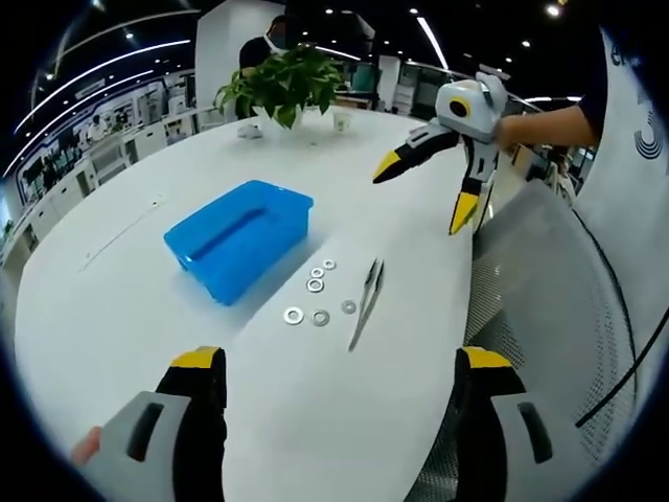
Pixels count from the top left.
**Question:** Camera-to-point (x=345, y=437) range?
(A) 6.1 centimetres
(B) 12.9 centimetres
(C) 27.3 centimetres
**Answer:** B

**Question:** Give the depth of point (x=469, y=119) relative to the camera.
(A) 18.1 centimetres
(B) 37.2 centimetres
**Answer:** A

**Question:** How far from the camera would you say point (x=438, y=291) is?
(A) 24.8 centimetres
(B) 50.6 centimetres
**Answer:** A

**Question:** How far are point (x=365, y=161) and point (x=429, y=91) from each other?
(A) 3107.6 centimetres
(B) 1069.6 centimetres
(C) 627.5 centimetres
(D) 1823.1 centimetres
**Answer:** C

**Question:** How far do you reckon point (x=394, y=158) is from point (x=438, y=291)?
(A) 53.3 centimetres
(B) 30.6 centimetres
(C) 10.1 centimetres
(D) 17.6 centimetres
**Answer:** D

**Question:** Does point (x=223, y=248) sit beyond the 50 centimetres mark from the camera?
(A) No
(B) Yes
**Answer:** A

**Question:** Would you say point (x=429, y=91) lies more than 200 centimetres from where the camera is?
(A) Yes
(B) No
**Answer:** A

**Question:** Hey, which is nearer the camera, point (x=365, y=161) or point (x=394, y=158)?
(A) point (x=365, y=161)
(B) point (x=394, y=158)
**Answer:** B

